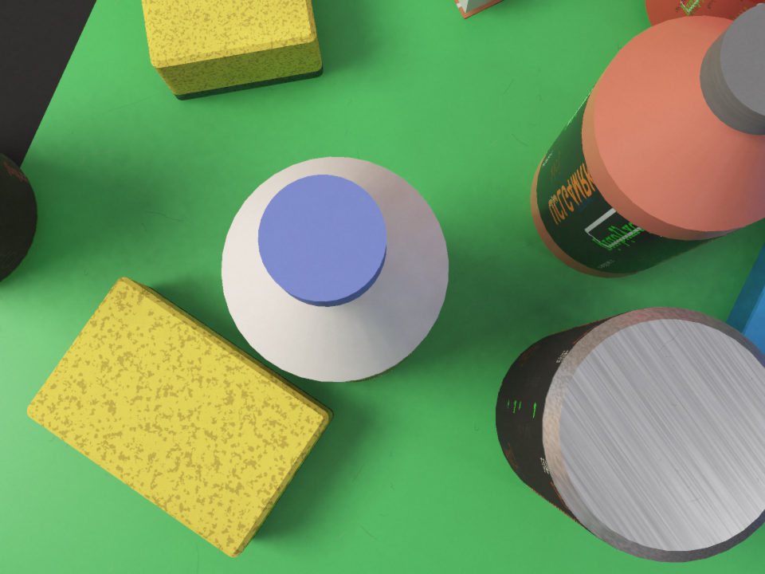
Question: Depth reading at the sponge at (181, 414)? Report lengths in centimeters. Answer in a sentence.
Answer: I'd estimate 30.8 centimetres.

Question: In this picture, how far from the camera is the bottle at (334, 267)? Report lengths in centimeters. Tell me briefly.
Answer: Somewhere near 18.6 centimetres.

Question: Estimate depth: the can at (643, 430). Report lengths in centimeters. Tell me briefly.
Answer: About 23.2 centimetres.

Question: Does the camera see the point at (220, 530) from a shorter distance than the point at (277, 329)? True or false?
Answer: False

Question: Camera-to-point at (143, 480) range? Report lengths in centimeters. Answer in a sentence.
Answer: Its depth is about 30.5 centimetres.

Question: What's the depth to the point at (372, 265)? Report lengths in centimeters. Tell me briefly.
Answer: Roughly 18.6 centimetres from the viewpoint.

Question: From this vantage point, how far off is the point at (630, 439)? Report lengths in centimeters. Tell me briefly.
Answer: 23.2 centimetres from the camera.

